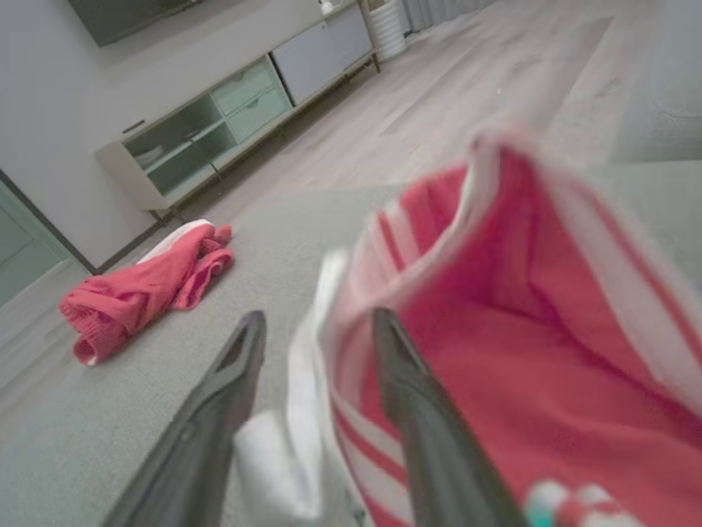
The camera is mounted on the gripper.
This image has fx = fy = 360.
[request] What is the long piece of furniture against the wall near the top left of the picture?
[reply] It is a low TV cabinet with open shelves and drawers.
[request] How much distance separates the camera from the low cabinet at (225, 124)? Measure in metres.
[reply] About 1.917 m.
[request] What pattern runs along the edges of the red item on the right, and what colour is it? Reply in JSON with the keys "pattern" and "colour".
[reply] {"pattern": "stripes", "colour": "white"}
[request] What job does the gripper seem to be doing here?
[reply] Handling clothes, perhaps folding them
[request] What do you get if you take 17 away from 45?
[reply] 28
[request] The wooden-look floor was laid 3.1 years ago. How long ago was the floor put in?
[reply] 3.1 years ago
